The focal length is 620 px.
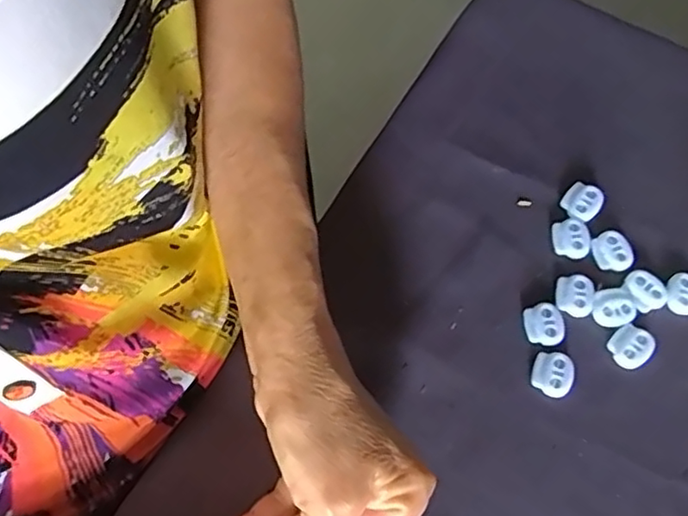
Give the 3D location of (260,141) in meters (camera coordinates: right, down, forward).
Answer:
(-0.036, -0.049, 0.271)

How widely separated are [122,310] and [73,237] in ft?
0.163

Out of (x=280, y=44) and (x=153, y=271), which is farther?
(x=280, y=44)

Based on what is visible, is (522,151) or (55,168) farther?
(522,151)

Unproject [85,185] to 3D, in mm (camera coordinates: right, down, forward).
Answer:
(-78, -22, 189)

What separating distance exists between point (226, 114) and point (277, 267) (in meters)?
0.076

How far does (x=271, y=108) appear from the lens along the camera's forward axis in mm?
280

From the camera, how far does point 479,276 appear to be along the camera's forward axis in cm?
33.6

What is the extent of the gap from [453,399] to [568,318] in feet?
0.243

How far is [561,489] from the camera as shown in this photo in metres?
0.294

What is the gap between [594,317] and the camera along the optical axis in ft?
1.061

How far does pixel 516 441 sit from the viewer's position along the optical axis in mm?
300

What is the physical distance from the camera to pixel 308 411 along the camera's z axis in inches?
8.95

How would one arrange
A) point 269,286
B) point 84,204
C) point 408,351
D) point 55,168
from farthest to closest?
1. point 408,351
2. point 269,286
3. point 84,204
4. point 55,168

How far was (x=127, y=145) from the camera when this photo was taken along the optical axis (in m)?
0.197

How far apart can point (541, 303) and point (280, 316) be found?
152mm

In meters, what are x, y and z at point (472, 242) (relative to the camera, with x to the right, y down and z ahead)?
(0.070, -0.008, 0.343)

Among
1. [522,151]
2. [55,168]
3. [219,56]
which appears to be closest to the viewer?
[55,168]

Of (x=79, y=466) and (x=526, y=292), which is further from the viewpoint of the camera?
(x=526, y=292)

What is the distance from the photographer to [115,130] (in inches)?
7.45

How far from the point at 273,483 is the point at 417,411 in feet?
0.259

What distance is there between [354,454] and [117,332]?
0.339ft

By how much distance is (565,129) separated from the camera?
371mm
